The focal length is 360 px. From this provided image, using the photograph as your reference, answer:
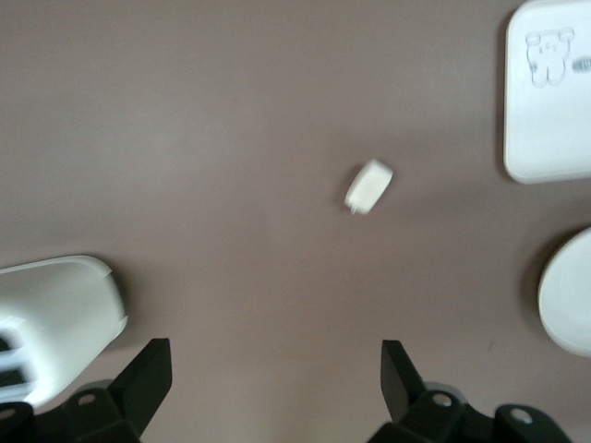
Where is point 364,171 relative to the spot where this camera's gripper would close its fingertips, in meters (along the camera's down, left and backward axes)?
(-0.132, -0.094, -0.293)

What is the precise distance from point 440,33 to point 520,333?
0.452 metres

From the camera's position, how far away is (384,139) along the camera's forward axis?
1.570 ft

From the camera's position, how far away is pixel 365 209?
1.530 feet

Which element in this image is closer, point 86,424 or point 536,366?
point 86,424

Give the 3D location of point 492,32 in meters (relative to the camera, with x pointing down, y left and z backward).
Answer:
(-0.244, -0.245, -0.448)

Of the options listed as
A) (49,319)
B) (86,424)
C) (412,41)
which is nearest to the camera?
(86,424)

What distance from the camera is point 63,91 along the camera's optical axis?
0.461 metres

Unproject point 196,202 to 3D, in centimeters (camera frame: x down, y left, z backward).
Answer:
(-3.2, 14.2, -49.7)

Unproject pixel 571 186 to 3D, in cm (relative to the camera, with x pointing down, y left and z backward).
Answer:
(-5.4, -38.0, -49.4)

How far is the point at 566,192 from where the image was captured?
496 mm

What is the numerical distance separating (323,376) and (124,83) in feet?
1.668

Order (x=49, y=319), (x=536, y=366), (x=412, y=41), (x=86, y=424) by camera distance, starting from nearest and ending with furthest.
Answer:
(x=86, y=424)
(x=49, y=319)
(x=412, y=41)
(x=536, y=366)

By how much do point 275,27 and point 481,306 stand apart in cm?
48.9

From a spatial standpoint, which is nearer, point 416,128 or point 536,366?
point 416,128

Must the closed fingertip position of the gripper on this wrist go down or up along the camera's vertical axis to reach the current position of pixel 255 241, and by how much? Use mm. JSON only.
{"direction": "up", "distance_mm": 40}

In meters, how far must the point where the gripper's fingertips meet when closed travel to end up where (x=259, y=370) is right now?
0.431

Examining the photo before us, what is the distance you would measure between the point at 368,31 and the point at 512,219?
0.324 meters

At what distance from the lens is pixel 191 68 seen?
17.95 inches

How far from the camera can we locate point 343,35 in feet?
1.469

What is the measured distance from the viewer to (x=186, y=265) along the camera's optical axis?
51.8cm

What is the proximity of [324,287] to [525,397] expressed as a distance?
383 mm

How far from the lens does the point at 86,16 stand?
1.447ft

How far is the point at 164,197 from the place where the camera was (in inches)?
19.48

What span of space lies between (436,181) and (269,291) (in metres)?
0.284

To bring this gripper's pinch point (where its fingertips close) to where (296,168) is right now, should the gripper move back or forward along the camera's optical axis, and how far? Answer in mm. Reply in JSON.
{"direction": "forward", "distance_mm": 322}

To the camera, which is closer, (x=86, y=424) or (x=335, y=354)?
(x=86, y=424)
